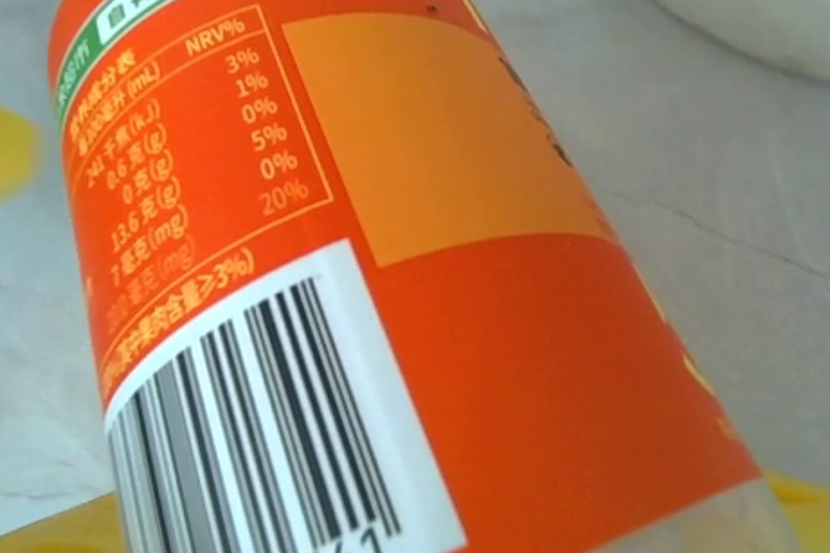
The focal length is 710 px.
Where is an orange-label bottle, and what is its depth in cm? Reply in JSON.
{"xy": [398, 384], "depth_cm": 4.9}
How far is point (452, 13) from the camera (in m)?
0.073
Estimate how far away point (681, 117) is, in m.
0.169
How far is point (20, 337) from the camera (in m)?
0.216
